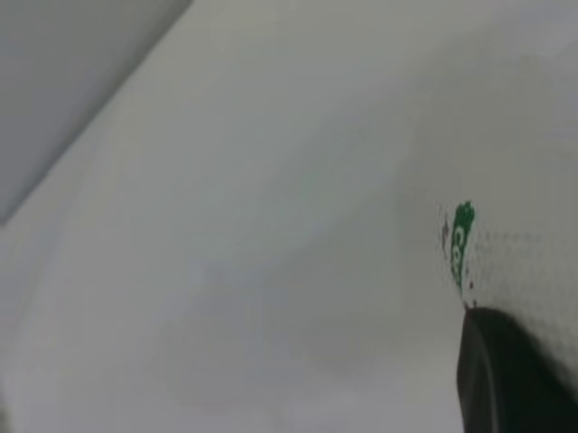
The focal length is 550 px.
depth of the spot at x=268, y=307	0.32 metres
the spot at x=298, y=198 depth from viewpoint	0.30 metres
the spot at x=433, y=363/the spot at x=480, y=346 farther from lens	The spot at x=433, y=363
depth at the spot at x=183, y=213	0.37 metres
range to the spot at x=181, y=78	0.36 metres
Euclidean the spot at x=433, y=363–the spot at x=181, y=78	0.24 metres
